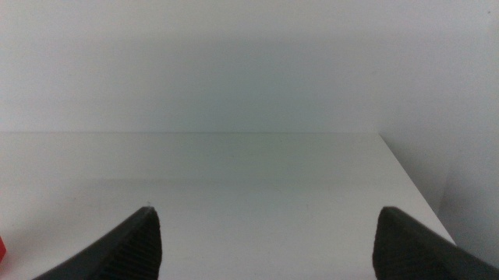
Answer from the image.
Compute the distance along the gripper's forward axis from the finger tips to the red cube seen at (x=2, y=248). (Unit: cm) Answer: Still 20.7 cm.
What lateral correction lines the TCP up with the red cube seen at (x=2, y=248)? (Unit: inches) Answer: For the red cube seen at (x=2, y=248): 10.5 in left.
